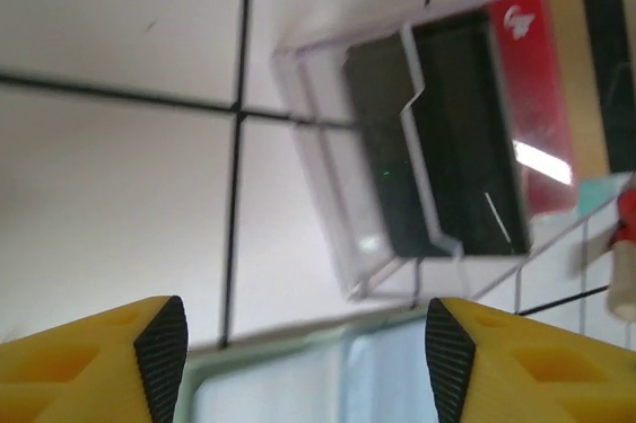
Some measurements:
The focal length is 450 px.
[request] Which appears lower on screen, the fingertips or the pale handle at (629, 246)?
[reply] the fingertips
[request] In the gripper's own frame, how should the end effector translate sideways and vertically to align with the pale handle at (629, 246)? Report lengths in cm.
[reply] 25.3 right; 14.3 down
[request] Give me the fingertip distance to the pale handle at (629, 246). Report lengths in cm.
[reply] 35.7
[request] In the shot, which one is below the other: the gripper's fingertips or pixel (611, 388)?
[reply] pixel (611, 388)
